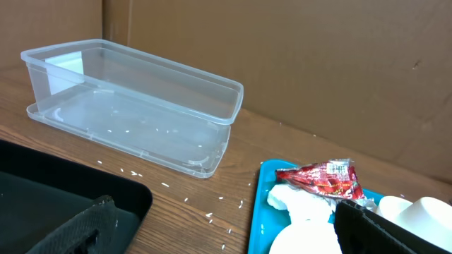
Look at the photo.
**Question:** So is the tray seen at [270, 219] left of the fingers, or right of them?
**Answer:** right

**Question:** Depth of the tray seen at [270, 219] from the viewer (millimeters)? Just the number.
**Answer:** 317

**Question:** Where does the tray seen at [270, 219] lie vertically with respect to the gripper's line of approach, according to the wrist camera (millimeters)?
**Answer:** 181 down

